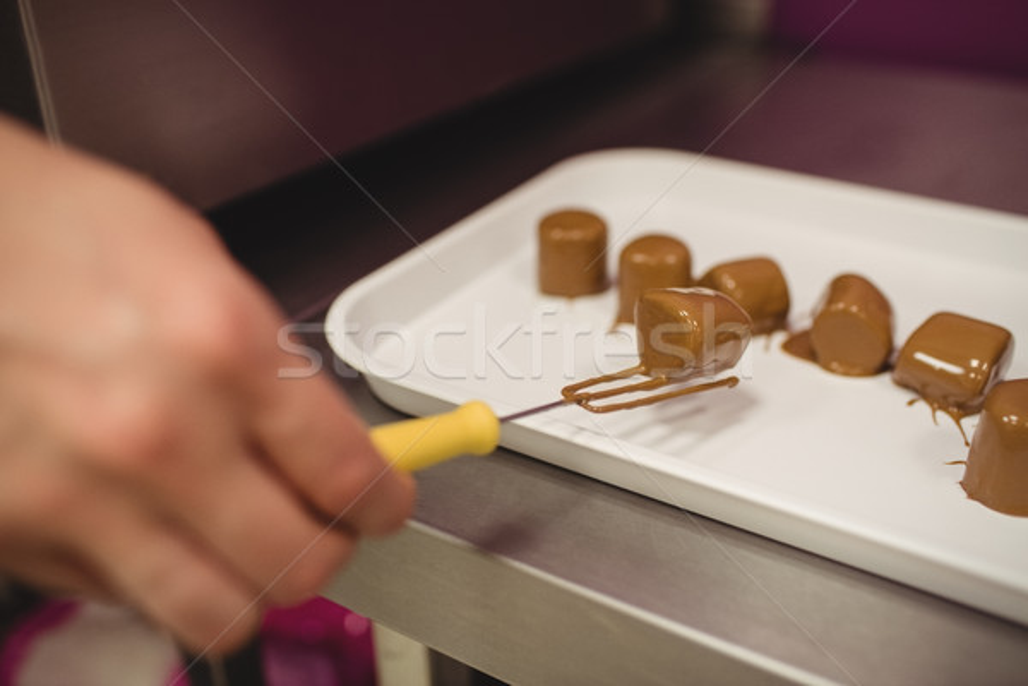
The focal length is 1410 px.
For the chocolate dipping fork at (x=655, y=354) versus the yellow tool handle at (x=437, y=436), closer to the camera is the yellow tool handle.
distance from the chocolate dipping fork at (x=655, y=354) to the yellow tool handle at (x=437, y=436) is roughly 5 inches
